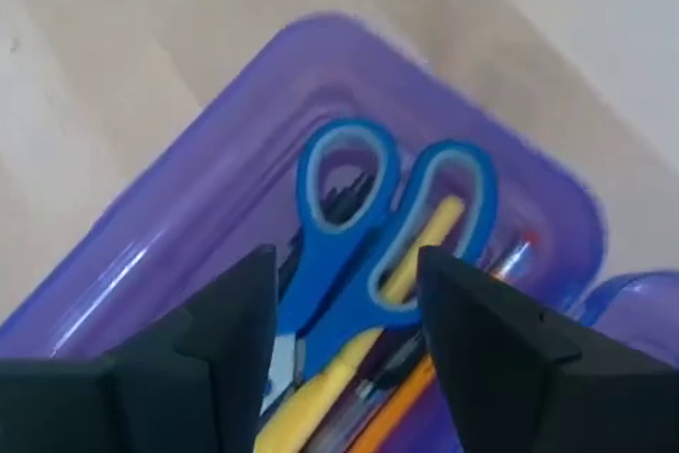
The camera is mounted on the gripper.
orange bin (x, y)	not in view
